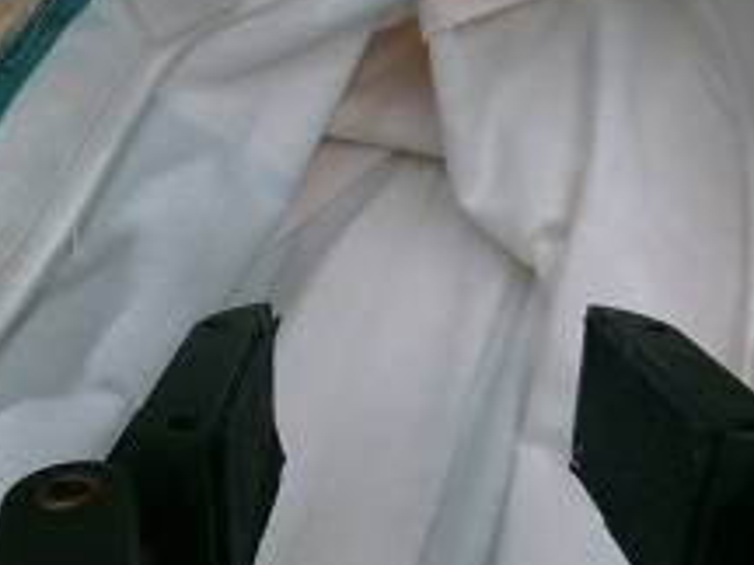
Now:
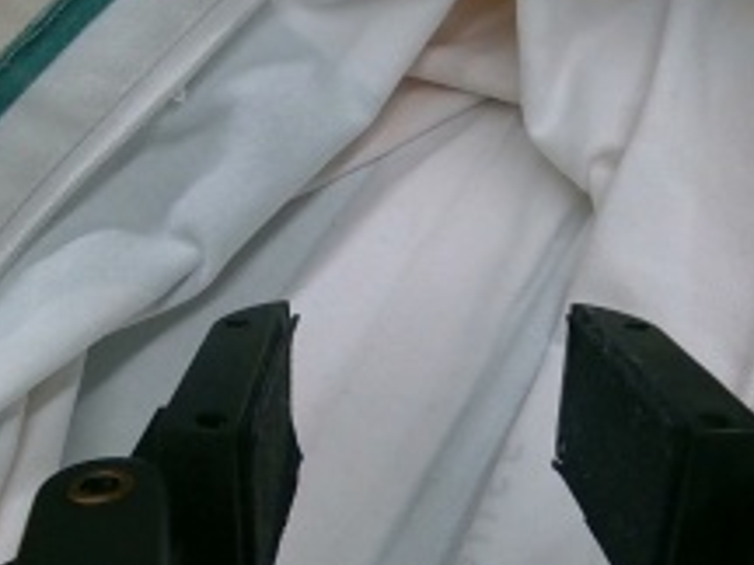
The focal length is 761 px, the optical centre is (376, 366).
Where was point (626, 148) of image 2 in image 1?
[570, 225]
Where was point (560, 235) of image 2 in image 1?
[504, 308]
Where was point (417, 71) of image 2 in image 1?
[324, 133]
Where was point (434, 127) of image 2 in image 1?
[349, 186]
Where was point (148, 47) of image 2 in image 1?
[27, 197]
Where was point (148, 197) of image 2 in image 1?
[57, 353]
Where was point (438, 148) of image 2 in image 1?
[359, 212]
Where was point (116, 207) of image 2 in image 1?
[24, 374]
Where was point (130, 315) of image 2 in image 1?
hidden
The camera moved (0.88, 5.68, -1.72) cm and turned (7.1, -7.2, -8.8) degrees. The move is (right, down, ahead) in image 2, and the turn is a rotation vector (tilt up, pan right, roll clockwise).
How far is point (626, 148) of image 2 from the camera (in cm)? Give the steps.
In image 1: (570, 225)
Lens distortion: small
With the camera's turn undone = (570, 225) rotated by (-7.1, 7.2, 8.8) degrees = (685, 356)
Parallax in y = 356 - 148 = 208 px
Pixels from centre = 356 - 366 = -10 px
Depth = (focal length · move down - pixels from centre · move ahead) / parallax = (761 · 5.68 - (-10) · (-1.72)) / 208 = (4322.48 - 17.2) / 208 = 4305.28 / 208 = 20.7 cm
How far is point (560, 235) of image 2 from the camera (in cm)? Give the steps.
In image 1: (504, 308)
Lens distortion: small
With the camera's turn undone = (504, 308) rotated by (-7.1, 7.2, 8.8) degrees = (605, 430)
Parallax in y = 430 - 235 = 195 px
Pixels from centre = 430 - 366 = 64 px
Depth = (focal length · move down - pixels from centre · move ahead) / parallax = (761 · 5.68 - 64 · (-1.72)) / 195 = (4322.48 - (-110.08)) / 195 = 4432.56 / 195 = 22.7 cm
